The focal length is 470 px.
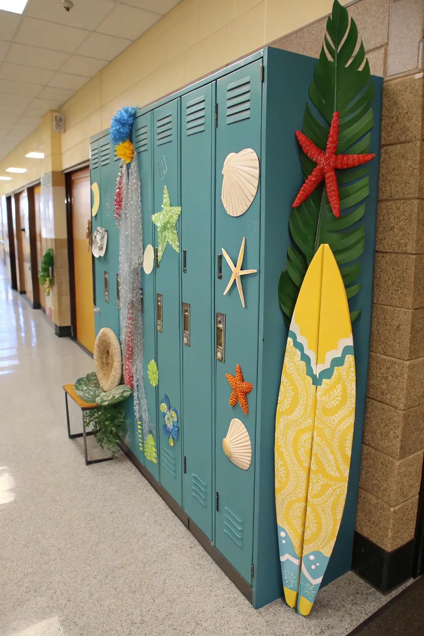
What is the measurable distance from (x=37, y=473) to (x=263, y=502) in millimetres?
1942

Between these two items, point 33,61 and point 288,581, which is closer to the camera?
point 288,581

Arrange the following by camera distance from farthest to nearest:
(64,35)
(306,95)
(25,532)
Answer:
(64,35)
(25,532)
(306,95)

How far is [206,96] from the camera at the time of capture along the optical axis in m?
2.11

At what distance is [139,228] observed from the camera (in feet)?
9.48

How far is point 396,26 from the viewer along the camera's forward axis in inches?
73.0

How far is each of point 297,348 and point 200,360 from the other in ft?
2.00

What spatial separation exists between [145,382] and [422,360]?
170 cm

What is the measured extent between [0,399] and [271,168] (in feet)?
12.7

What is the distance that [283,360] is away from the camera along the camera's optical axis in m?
1.96

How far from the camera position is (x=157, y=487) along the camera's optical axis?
9.80 ft

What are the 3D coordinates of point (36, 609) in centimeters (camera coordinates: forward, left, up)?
(211, 80, -132)

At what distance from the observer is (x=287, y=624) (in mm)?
2016

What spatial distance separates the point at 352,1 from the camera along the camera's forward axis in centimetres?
202

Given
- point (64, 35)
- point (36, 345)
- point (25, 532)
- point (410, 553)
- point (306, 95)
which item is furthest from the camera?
point (36, 345)

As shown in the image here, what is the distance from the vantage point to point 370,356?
2.15m

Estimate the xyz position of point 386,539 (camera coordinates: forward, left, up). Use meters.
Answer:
(2.15, -0.81, -1.02)

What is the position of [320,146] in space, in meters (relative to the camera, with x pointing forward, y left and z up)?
(1.86, -0.43, 0.69)

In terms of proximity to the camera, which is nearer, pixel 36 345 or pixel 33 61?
pixel 33 61

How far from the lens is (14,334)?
7188 mm

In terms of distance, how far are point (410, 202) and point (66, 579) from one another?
93.1 inches

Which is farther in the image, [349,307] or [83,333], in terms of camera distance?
[83,333]

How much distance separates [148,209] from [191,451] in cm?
143
